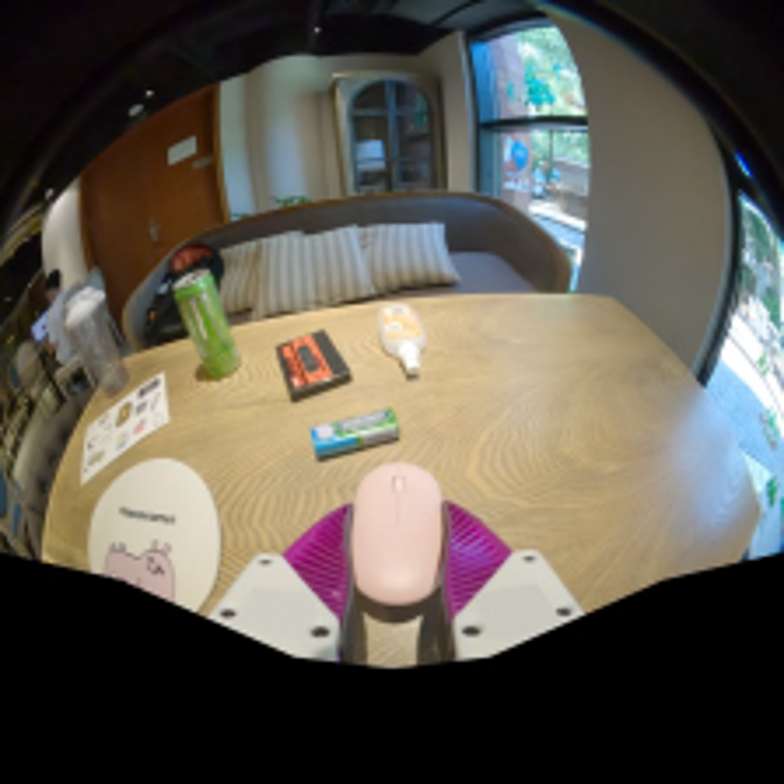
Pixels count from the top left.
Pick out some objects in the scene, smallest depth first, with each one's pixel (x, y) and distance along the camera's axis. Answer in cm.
- green blue battery pack: [334, 439]; 27.4 cm
- green can: [197, 299]; 31.0 cm
- black red cassette tape: [313, 362]; 37.3 cm
- clear plastic bottle: [404, 337]; 38.8 cm
- striped pillow: [316, 271]; 102.8 cm
- striped pillow: [397, 257]; 104.7 cm
- striped pillow: [243, 260]; 114.2 cm
- gray sofa: [495, 250]; 122.3 cm

